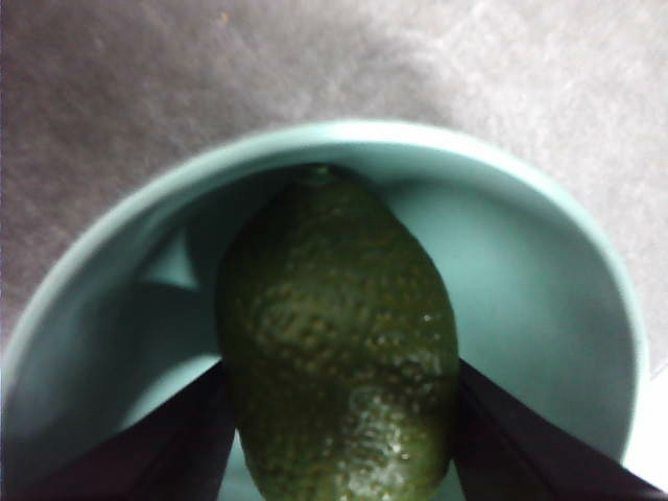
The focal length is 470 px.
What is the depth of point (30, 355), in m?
0.093
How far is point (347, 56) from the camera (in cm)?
12.4
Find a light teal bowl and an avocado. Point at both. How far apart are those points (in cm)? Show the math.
Light teal bowl: at (115, 333), depth ≈ 11.1 cm
Avocado: at (337, 338), depth ≈ 8.3 cm
Gap in the image plane ≈ 5.2 cm
Depth gap = 11.1 - 8.3 = 2.8 cm
Total distance = √(gap in the image plane² + depth gap²) = √(5.2² + 2.8²) = 5.9 cm
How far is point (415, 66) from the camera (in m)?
0.128
